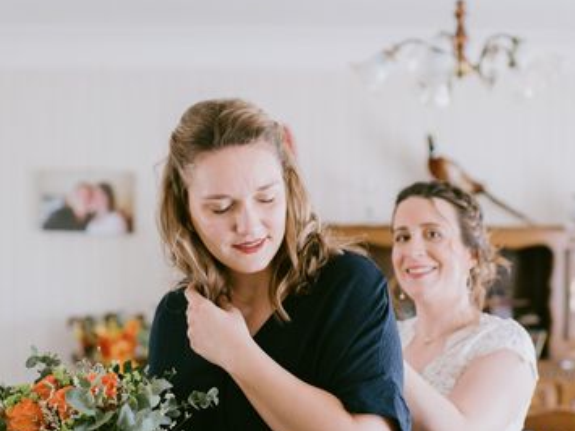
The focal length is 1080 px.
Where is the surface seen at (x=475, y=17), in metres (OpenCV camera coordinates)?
(0.93, -0.98, 5.36)

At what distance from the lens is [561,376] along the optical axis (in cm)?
525

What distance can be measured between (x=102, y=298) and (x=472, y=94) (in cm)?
226

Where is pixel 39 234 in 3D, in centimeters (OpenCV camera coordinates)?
(-132, 10, 576)

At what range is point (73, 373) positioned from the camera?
147 centimetres

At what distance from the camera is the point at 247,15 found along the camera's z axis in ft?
17.7

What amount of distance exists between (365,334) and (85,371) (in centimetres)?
39

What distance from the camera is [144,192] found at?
5755mm

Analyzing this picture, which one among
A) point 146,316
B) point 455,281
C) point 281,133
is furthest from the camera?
point 146,316

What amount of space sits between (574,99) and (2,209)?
3124 mm

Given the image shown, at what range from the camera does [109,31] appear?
18.7 feet

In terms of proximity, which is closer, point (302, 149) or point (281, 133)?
point (281, 133)

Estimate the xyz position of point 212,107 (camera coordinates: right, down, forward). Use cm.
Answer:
(-10, -14, 145)

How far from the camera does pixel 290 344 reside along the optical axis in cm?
144

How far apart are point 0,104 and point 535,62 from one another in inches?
119

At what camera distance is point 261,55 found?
575 cm

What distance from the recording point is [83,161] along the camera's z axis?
5.76 metres

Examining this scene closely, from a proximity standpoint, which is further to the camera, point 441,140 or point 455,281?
point 441,140

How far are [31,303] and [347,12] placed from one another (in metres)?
2.25

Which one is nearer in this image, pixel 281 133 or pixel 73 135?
pixel 281 133

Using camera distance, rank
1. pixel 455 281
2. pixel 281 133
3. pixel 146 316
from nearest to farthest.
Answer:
pixel 281 133 → pixel 455 281 → pixel 146 316

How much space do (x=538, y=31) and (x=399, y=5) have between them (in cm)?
97

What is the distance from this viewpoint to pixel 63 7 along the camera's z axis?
5.22 m
